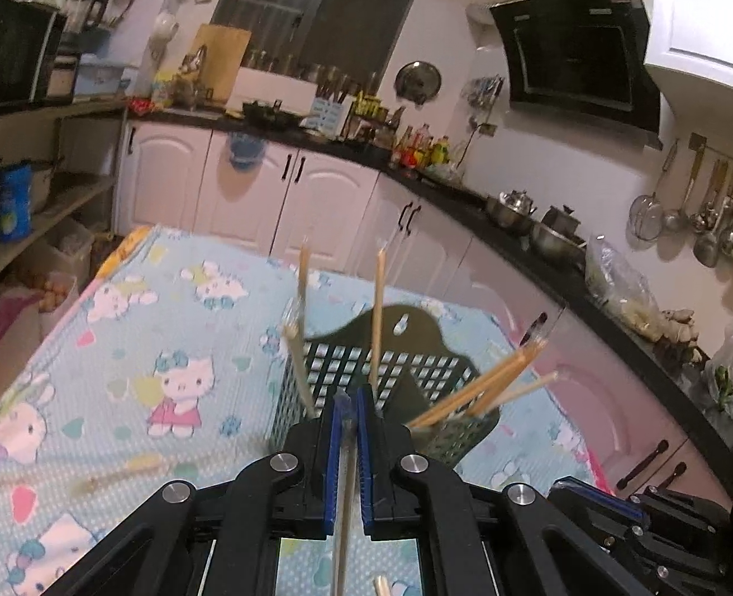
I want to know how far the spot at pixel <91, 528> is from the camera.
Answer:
About 14.5 cm.
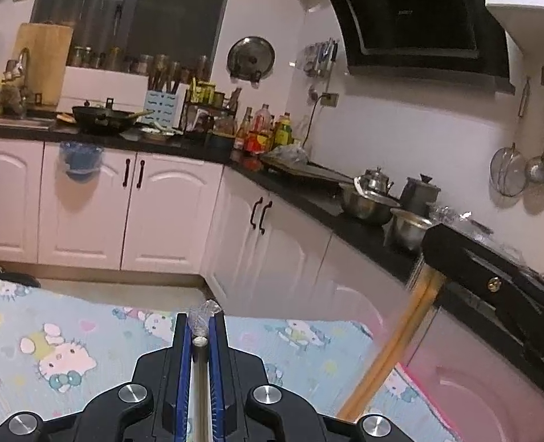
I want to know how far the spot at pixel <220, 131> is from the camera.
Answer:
About 195.7 cm.
